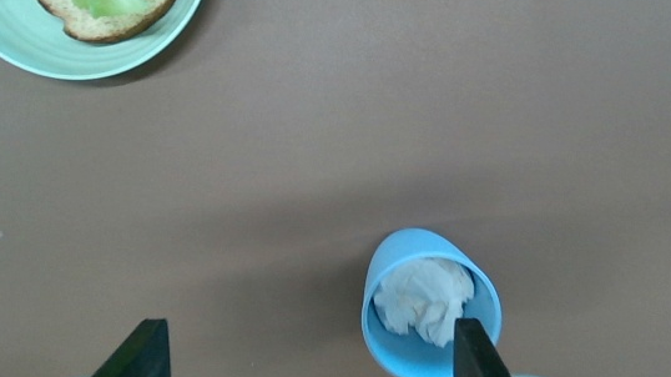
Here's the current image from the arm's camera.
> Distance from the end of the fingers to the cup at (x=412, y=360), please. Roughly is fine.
16 cm
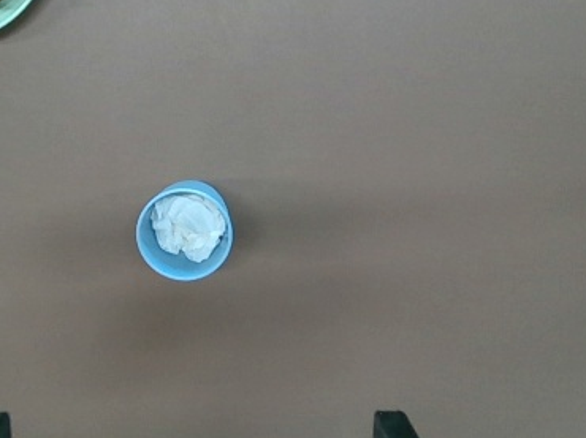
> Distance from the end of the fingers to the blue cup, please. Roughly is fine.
38 cm
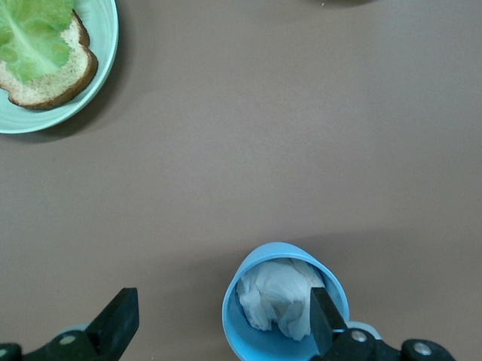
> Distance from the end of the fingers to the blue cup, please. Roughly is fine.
7 cm
